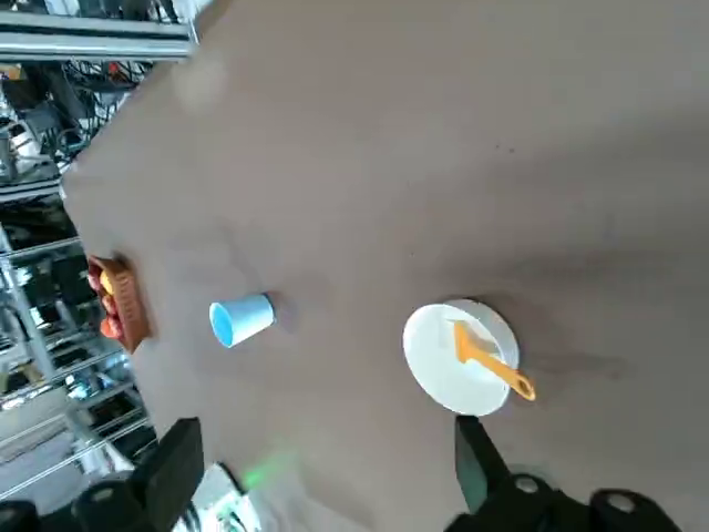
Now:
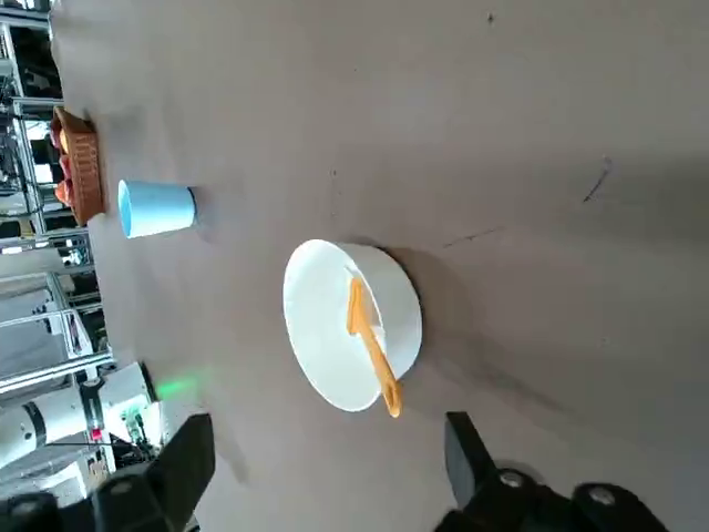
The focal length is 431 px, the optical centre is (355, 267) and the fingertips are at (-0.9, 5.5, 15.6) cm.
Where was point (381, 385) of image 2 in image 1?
[510, 384]
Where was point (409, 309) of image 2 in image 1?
[506, 332]
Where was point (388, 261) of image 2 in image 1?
[479, 305]
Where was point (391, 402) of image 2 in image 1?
[525, 391]
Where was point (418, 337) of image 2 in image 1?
[516, 350]
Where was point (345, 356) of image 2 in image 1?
[460, 379]
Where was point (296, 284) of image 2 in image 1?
[413, 340]
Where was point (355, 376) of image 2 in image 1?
[475, 390]
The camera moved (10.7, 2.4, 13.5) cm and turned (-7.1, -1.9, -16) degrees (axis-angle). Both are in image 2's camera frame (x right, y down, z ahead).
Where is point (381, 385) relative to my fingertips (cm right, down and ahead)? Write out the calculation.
In image 1: (510, 384)
Lens distortion: small
Corrected for the turn = (510, 384) rotated by (7.1, 1.9, 16) degrees = (491, 369)
Disparity in x = 491 - 381 = 110 px
Pixels from centre = 491 - 355 = 136 px
Depth = (focal length * move right - pixels from centre * move ahead) / disparity = (431 * 10.7 - 136 * 13.5) / 110 = (4611.7 - 1836) / 110 = 2775.7 / 110 = 25.2 cm
Right of the camera = (x - centre x) * depth / focal length = (381 - 355) * 25.2 / 431 = 1.5 cm
Down from the camera = (y - centre y) * depth / focal length = (385 - 267) * 25.2 / 431 = 6.9 cm
From the fingertips = (right, down, depth) - fingertips = (1.5, 6.9, 25.2) - (-0.9, 5.5, 15.6) = (2.4, 1.4, 9.6) cm
Between the fingers? no
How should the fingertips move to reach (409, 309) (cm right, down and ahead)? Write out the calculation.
In image 1: (506, 332)
Lens distortion: small
Corrected for the turn = (506, 332) rotated by (7.1, 1.9, 16) degrees = (503, 320)
Disparity in x = 503 - 409 = 94 px
Pixels from centre = 503 - 355 = 148 px
Depth = (focal length * move right - pixels from centre * move ahead) / disparity = (431 * 10.7 - 148 * 13.5) / 94 = (4611.7 - 1998) / 94 = 2613.7 / 94 = 27.8 cm
Right of the camera = (x - centre x) * depth / focal length = (409 - 355) * 27.8 / 431 = 3.5 cm
Down from the camera = (y - centre y) * depth / focal length = (309 - 267) * 27.8 / 431 = 2.7 cm
From the fingertips = (right, down, depth) - fingertips = (3.5, 2.7, 27.8) - (-0.9, 5.5, 15.6) = (4.4, -2.8, 12.2) cm
Between the fingers? no
